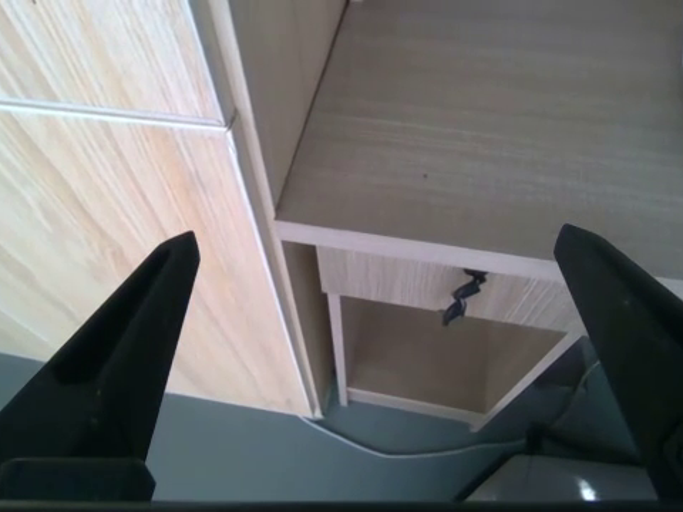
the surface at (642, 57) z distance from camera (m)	0.50
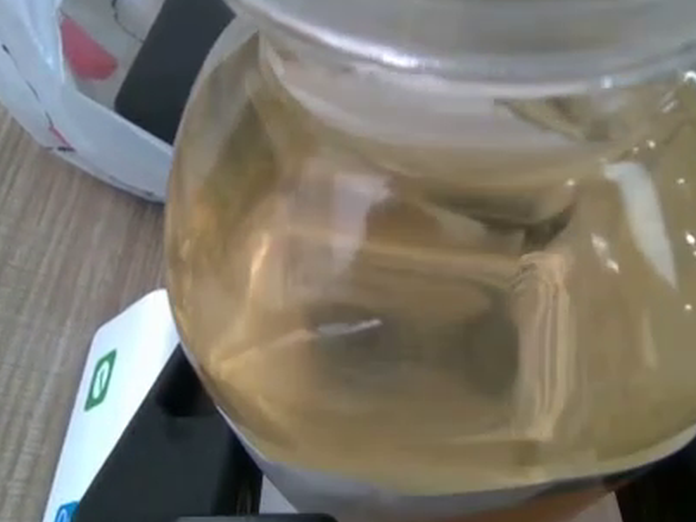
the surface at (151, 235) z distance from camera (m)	0.25
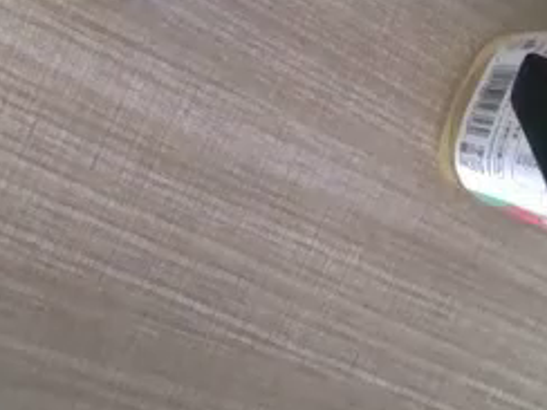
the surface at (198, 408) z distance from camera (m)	0.29
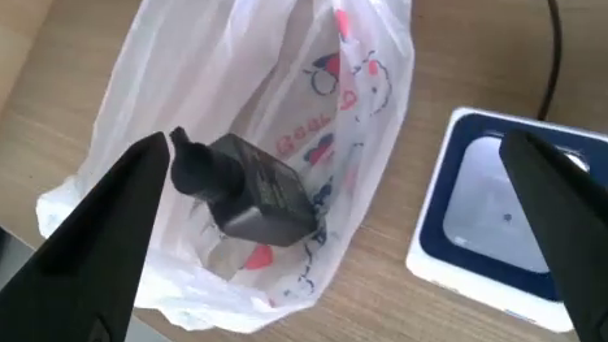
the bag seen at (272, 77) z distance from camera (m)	0.41
